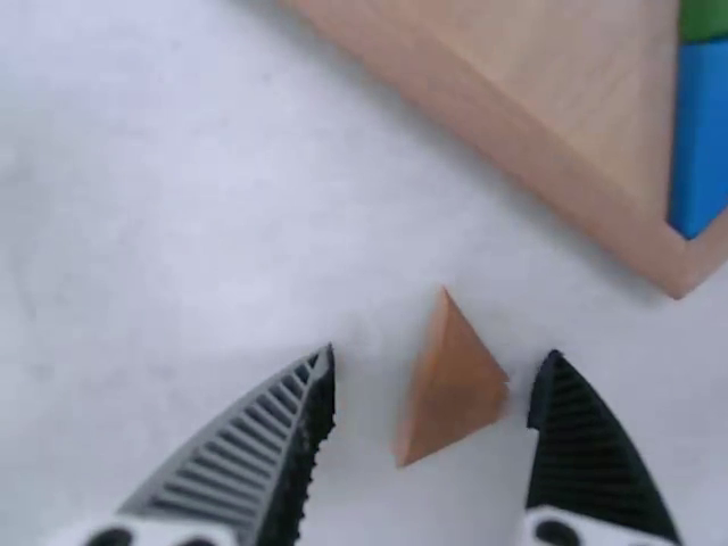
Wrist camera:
Operator: Along the viewing direction, how far away is the spot at [439, 166]?
Robot: 3.9 inches
Operator: Depth-wise, the spot at [122, 439] or the spot at [129, 65]: which comes first?
Robot: the spot at [129, 65]
Operator: If I'm looking through this camera, how far away is the spot at [295, 99]?
Robot: 3.8 inches
Operator: What is the depth value of the spot at [279, 225]?
Robot: 4.2 inches
Operator: Depth of the spot at [145, 157] from the viewer?
Robot: 4.0 inches
Operator: The spot at [422, 270] — depth?
Robot: 4.3 inches
Operator: Say how far the spot at [145, 157] is from the spot at [129, 65].
Robot: 0.7 inches
